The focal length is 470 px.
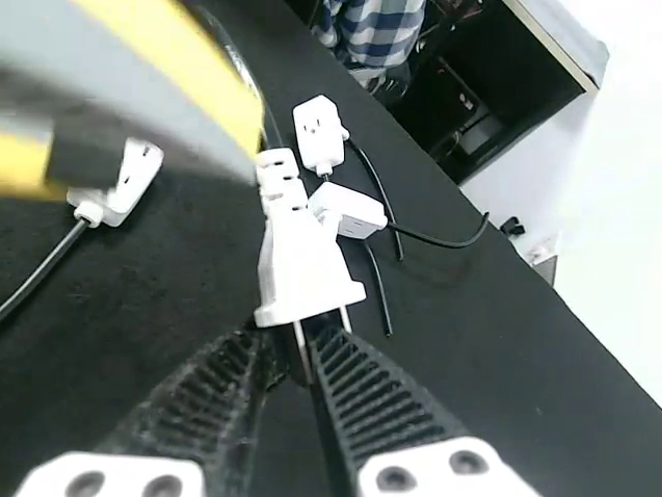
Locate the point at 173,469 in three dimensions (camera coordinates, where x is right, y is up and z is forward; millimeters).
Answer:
(-23, -33, 70)

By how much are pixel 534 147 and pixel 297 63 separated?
1.220 meters

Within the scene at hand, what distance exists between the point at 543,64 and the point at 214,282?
1324 millimetres

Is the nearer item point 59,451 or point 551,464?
point 59,451

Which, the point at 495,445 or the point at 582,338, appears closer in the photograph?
the point at 495,445

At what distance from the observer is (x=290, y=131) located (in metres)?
0.355

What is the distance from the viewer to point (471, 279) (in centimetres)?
38.9

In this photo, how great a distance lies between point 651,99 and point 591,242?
380 mm

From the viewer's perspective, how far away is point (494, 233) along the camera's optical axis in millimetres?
447

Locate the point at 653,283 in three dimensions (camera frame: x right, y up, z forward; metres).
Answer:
(0.635, -0.068, 0.941)

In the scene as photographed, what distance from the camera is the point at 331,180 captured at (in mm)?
353

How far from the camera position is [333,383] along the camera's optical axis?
9.9 centimetres

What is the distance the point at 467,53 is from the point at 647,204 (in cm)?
63.9

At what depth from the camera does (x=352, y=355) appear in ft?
0.347

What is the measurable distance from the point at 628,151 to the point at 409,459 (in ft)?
4.411

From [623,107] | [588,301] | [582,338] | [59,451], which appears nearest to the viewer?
[59,451]

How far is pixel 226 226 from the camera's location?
27.9 centimetres

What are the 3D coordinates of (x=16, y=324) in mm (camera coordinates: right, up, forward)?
(-131, -32, 196)

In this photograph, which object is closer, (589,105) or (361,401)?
(361,401)

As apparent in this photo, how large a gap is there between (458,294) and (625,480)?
0.627 ft

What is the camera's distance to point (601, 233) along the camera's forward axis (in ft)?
3.790

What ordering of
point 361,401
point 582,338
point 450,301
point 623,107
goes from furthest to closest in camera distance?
1. point 623,107
2. point 582,338
3. point 450,301
4. point 361,401

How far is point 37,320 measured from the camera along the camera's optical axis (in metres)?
0.201
